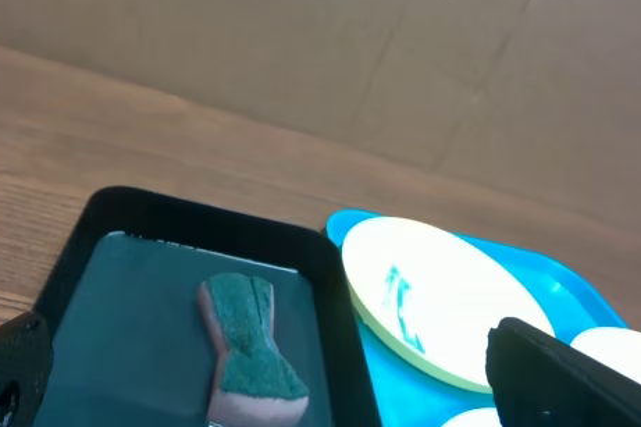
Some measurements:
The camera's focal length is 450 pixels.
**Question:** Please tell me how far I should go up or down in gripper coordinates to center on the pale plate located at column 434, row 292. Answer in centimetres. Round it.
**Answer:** down 20cm

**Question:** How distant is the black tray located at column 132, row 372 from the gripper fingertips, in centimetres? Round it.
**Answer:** 19cm

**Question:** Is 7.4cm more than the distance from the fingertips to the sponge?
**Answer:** no

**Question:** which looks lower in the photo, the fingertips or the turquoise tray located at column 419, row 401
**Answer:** the turquoise tray located at column 419, row 401

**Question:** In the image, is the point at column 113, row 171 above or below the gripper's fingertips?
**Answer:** above

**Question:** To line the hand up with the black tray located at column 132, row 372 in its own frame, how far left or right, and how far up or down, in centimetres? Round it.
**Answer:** left 8cm; down 14cm

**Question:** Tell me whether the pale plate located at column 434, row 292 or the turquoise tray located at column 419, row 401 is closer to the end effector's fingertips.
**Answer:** the turquoise tray

